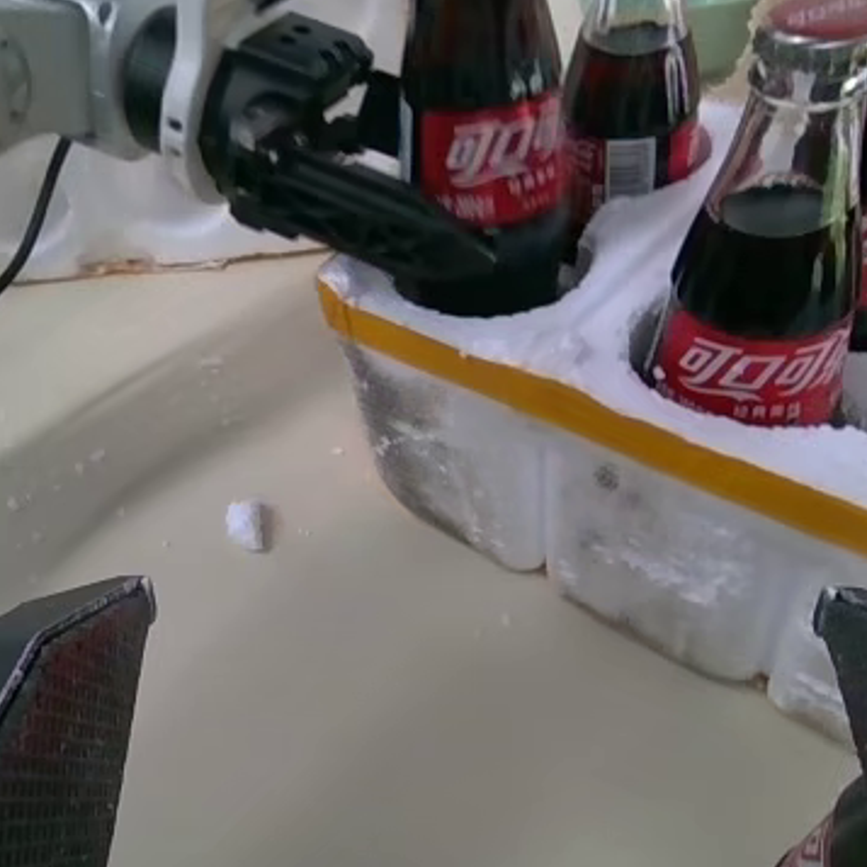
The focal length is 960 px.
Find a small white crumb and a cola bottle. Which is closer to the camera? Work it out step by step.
Small white crumb: at (246, 516), depth ≈ 38.4 cm
Cola bottle: at (484, 149), depth ≈ 27.4 cm
Comparison: 27.4 < 38.4
Closer to the camera: cola bottle
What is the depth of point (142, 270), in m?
0.518
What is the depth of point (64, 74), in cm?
29.3
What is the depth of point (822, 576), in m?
0.237
